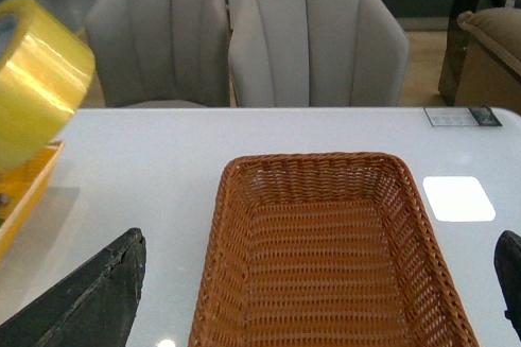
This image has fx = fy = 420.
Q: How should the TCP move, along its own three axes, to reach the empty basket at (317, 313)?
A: 25 millimeters to the right, 306 millimeters down, 222 millimeters forward
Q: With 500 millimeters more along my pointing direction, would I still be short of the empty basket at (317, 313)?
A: Nope
